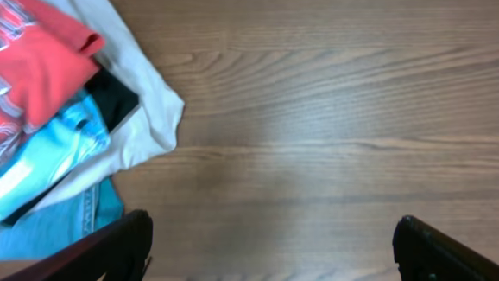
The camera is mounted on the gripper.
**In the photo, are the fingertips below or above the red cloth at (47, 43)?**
In the photo, the fingertips are below the red cloth at (47, 43).

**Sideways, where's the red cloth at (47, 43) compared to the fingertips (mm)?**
Close to 191 millimeters left.

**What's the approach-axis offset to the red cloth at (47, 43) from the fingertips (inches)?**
Close to 6.6 inches.

